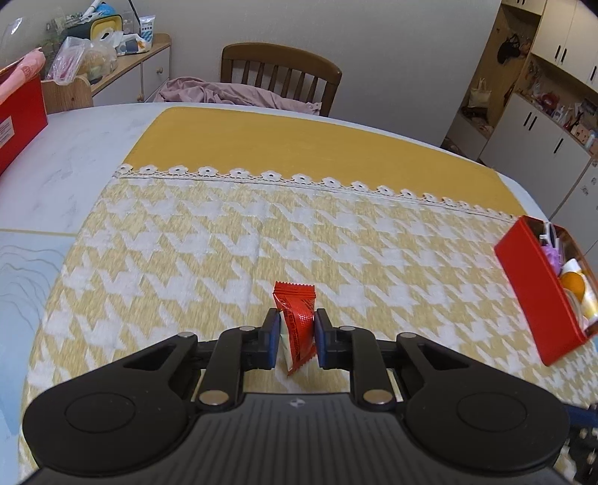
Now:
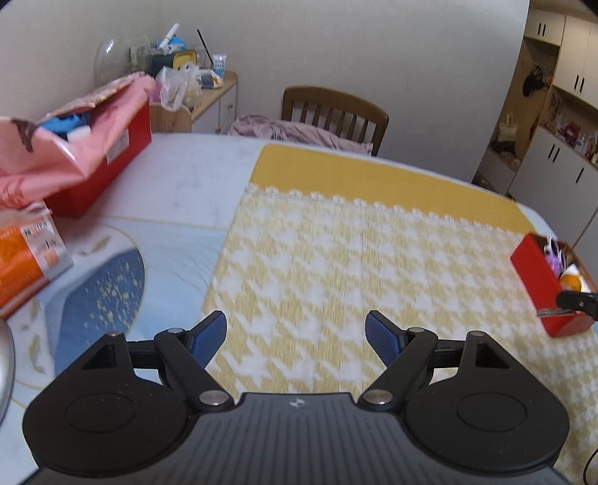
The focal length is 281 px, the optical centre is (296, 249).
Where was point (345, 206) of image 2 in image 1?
[246, 183]
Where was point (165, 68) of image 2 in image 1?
[68, 38]
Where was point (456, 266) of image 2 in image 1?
[416, 270]
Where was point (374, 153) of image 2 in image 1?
[323, 113]
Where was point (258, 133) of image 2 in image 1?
[184, 98]
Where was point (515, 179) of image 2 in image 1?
[487, 146]
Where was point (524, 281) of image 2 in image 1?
[514, 285]
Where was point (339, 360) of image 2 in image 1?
hidden
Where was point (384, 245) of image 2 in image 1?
[297, 244]
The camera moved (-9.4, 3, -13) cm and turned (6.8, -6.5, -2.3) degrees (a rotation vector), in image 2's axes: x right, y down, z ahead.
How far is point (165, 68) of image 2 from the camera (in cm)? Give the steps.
Same point in image 1: (68, 38)
Lens distortion: too large to triangulate
Depth ≈ 52.9 cm
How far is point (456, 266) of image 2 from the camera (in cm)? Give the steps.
Same point in image 1: (416, 270)
Lens distortion: too large to triangulate
Depth ≈ 36.8 cm
